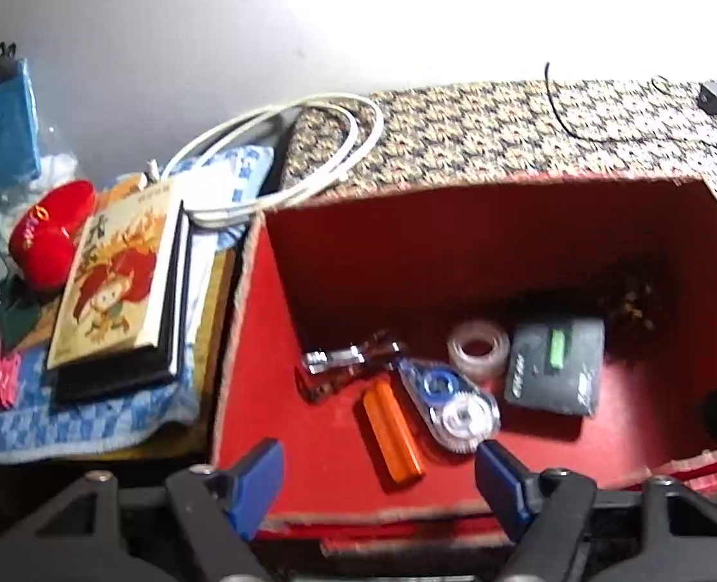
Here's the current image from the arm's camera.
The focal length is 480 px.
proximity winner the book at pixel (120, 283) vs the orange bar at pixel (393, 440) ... The orange bar.
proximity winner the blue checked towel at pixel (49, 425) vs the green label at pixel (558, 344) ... The green label.
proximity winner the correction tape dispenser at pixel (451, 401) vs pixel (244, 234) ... The correction tape dispenser at pixel (451, 401).
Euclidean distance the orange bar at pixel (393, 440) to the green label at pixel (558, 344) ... 124 mm.
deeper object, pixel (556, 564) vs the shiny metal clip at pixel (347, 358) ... The shiny metal clip at pixel (347, 358).
